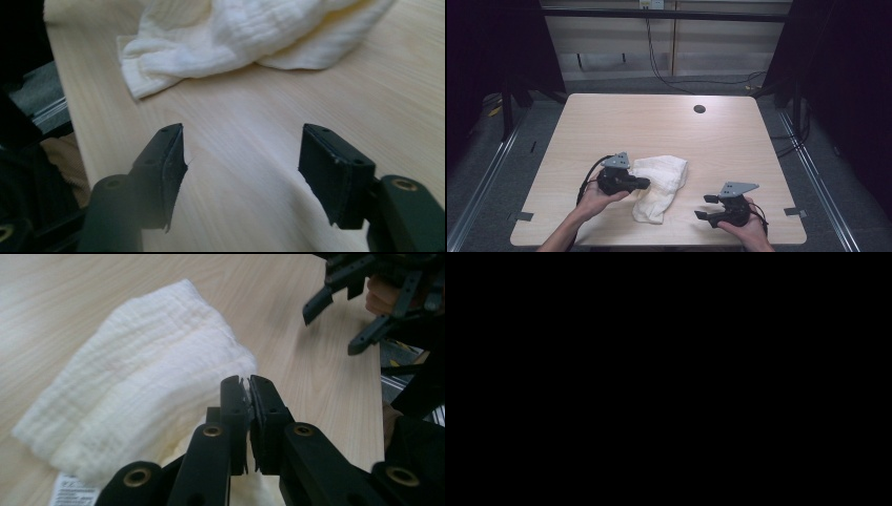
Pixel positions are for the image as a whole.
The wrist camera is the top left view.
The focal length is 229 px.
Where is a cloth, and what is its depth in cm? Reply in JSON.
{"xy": [236, 32], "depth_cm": 16.3}
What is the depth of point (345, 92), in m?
0.156
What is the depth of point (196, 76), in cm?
18.8
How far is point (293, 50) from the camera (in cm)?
17.3
